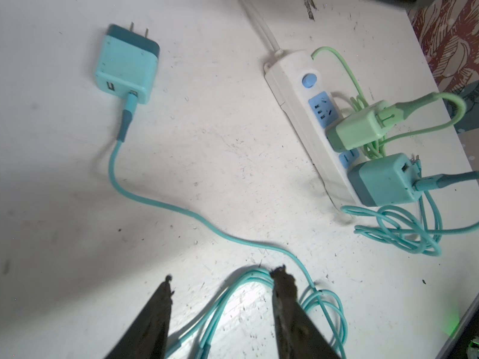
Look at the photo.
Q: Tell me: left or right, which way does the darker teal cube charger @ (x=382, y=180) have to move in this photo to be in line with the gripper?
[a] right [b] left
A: b
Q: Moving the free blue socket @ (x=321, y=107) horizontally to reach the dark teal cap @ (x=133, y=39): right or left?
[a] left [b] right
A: a
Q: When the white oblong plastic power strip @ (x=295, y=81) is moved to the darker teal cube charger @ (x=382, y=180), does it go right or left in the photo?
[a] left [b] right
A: b
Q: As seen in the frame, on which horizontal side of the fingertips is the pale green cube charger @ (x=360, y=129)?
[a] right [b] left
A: a
